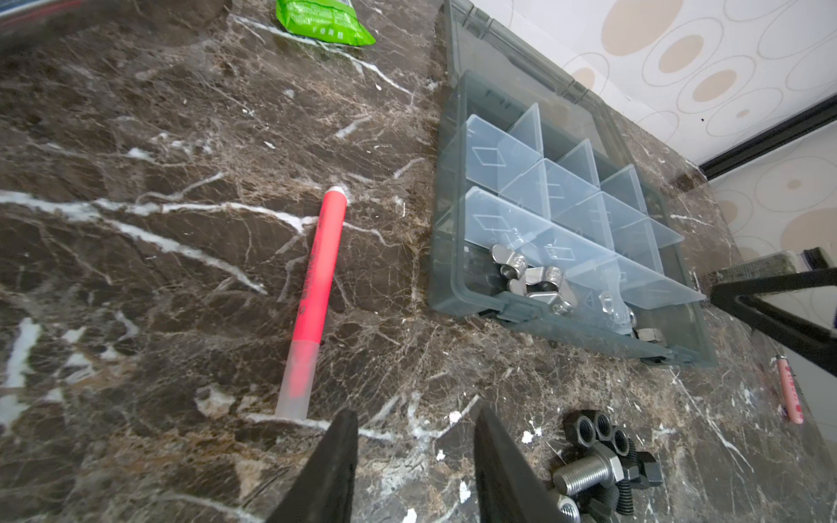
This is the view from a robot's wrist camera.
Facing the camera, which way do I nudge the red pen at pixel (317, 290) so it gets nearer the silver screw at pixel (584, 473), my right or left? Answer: left
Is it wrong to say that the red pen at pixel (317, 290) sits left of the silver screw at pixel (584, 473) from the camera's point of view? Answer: no
